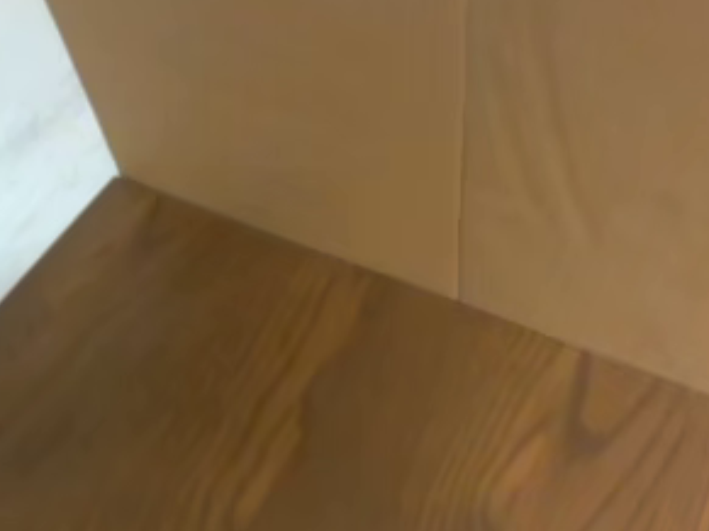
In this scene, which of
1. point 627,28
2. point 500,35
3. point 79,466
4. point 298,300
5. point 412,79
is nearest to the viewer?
point 627,28

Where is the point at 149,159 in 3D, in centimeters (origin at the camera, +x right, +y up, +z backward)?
(-21.7, 11.1, -82.8)

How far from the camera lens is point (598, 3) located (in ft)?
1.486

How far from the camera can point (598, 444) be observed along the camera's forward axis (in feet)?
2.119

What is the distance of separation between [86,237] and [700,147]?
605 millimetres

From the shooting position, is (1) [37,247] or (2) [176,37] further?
(1) [37,247]

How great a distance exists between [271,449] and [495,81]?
0.348m

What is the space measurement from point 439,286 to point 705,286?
0.237m

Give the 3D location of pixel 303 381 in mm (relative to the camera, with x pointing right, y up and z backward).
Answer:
(-47, -104, -704)

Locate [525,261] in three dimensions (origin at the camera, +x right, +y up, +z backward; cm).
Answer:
(13.7, 0.2, -65.4)

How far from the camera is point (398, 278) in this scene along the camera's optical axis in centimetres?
76.4

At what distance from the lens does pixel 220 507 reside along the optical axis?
63.5 centimetres

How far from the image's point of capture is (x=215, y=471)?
2.150 ft

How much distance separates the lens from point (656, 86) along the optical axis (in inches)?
18.69

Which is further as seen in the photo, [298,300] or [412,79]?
[298,300]

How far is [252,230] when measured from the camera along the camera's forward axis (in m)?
0.820

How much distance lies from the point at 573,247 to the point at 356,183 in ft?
0.619

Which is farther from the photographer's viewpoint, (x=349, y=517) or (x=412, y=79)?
(x=349, y=517)

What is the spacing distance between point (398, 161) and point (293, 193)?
0.462 ft

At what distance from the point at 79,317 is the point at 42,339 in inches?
1.60

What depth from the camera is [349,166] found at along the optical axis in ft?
2.211

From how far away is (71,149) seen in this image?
31.99 inches

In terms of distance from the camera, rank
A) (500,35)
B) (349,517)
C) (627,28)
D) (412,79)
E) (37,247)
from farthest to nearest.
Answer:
(37,247) > (349,517) > (412,79) > (500,35) > (627,28)
